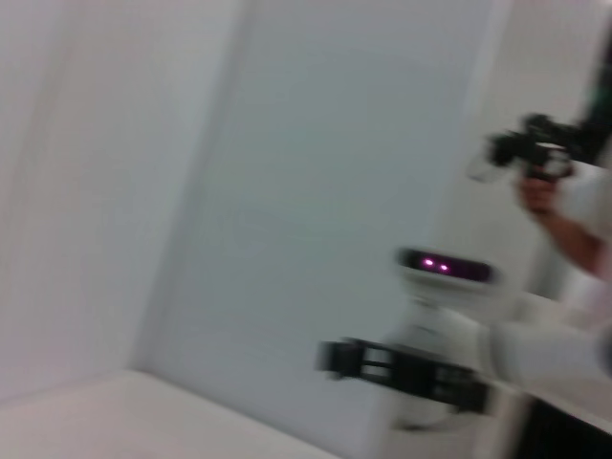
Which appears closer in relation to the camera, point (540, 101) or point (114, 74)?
point (114, 74)

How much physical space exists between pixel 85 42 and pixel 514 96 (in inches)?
59.20

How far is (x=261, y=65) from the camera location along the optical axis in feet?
3.057

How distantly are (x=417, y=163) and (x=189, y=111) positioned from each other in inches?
13.80

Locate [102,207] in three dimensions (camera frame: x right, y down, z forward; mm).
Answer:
(-242, -31, 721)

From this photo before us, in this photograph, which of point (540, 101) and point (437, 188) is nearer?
point (437, 188)

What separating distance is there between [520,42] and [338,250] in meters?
1.241

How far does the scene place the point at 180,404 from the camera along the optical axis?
0.883m

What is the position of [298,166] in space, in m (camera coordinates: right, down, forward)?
(-0.001, -0.103, 0.920)

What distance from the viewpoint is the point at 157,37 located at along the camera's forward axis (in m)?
0.721

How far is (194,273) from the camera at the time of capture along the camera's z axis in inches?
37.16

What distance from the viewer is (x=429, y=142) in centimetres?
89.0

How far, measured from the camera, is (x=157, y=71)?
744 mm

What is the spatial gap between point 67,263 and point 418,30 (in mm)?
608

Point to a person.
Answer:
[571,235]

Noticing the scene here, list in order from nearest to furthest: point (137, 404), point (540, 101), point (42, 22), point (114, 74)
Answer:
point (42, 22) → point (114, 74) → point (137, 404) → point (540, 101)

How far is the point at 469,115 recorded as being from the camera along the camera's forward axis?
2.896 ft

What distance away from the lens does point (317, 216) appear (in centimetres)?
91.3
